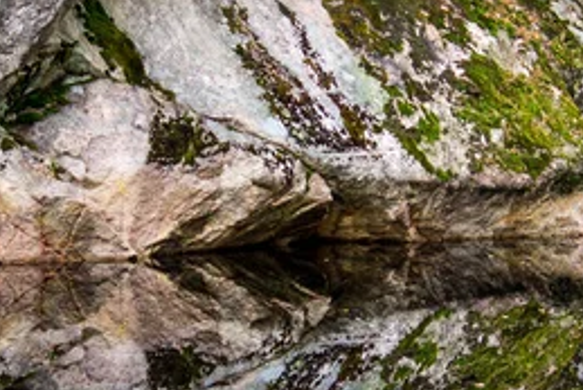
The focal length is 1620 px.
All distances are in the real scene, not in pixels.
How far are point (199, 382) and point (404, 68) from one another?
687 cm

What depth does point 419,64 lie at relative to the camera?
15.0 meters

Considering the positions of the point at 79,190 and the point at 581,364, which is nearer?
the point at 581,364

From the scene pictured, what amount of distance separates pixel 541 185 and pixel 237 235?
327 centimetres

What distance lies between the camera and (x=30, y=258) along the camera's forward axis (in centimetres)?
1234

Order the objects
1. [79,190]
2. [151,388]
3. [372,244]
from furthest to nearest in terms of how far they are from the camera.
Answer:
[372,244] > [79,190] > [151,388]

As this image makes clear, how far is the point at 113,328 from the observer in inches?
390

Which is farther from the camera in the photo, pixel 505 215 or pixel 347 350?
pixel 505 215

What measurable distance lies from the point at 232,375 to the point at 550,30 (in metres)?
9.00

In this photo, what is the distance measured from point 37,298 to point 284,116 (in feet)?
11.6

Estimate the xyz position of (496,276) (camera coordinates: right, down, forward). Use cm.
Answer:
(167, 66, 1319)

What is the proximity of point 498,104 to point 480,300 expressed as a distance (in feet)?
12.8

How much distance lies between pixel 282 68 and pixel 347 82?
68 cm

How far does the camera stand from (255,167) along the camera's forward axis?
510 inches

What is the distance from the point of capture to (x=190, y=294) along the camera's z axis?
11444mm

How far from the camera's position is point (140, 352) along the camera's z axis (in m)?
9.22

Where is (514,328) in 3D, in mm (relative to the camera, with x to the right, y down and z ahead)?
(1481, 882, 10739)

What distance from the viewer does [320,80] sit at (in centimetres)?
1421

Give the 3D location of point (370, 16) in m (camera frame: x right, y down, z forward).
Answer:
(0.73, -1.66, 15.06)

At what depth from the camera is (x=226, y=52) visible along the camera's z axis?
1383 centimetres

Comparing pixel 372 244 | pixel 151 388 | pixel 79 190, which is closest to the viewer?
pixel 151 388

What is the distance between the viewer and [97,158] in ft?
40.9

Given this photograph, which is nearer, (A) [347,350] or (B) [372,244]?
(A) [347,350]
